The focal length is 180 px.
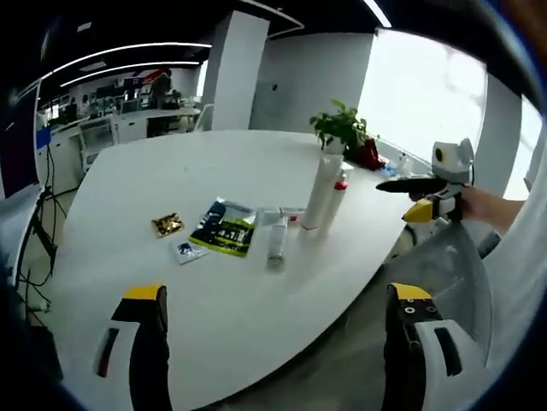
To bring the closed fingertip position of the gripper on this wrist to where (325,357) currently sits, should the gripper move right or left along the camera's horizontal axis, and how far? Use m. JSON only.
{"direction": "right", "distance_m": 0.073}

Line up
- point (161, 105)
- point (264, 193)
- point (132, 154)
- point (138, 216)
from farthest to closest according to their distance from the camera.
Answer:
point (161, 105) → point (132, 154) → point (264, 193) → point (138, 216)

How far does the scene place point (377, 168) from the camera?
1013 millimetres

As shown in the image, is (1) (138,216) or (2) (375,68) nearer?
(1) (138,216)

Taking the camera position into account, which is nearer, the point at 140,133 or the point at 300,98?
the point at 140,133

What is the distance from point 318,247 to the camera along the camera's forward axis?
370 mm

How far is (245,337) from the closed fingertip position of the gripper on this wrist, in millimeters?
150

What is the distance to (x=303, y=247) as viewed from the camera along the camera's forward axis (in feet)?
1.200

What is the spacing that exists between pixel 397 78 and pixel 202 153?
8.459 ft

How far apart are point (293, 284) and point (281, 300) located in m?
0.040

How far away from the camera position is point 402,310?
0.062 m

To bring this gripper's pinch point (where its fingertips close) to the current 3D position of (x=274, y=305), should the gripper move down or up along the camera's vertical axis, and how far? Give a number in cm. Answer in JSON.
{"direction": "down", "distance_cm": 10.1}

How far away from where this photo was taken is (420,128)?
5.252ft

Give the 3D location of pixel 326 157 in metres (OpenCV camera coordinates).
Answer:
(0.084, -0.079, 0.290)

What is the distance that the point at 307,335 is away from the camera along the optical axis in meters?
0.208

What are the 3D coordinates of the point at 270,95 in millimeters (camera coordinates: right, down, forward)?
(-132, -2196, 3158)

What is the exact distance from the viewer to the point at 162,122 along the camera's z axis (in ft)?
8.418

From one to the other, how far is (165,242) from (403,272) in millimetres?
482

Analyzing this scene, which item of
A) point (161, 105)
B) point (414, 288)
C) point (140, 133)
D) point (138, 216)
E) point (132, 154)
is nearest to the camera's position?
point (414, 288)

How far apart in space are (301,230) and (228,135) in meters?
0.886

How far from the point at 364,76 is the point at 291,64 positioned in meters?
1.438

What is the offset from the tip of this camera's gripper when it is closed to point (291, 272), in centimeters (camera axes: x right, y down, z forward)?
(2.9, 6.9, 18.1)

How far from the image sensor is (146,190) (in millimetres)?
417

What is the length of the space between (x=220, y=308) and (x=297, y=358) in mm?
134

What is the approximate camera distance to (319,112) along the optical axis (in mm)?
2608

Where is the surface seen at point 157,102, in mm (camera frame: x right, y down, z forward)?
(-2315, -1989, 2515)
